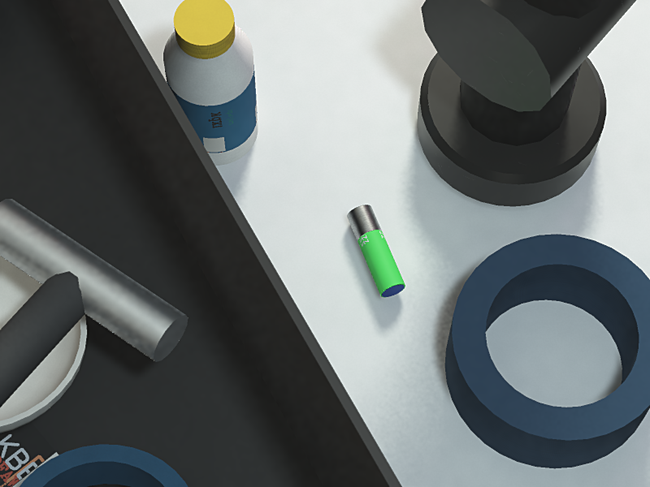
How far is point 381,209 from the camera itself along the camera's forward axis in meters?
0.879

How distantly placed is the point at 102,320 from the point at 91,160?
0.140 meters

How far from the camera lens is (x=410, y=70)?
3.002ft

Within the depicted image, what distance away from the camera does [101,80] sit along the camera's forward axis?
34.73 inches

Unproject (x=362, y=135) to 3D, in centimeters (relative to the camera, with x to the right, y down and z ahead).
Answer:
(2.1, -6.0, 89.8)

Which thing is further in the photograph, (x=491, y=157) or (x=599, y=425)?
(x=491, y=157)

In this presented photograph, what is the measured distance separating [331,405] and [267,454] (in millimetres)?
149

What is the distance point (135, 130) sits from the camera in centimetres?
85.0

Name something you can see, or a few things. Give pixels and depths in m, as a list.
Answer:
- bottle (214,78): 0.811 m

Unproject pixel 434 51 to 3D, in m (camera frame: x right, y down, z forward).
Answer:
(0.062, -0.110, 0.920)

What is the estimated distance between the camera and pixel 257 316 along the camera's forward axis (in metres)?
0.753

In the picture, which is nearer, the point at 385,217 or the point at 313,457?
the point at 313,457

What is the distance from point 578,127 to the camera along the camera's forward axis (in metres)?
0.861

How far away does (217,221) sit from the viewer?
0.735 metres

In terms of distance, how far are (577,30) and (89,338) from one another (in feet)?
0.981

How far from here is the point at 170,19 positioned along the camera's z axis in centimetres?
92.8

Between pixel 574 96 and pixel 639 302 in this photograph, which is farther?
pixel 574 96

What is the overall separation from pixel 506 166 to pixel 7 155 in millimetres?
274
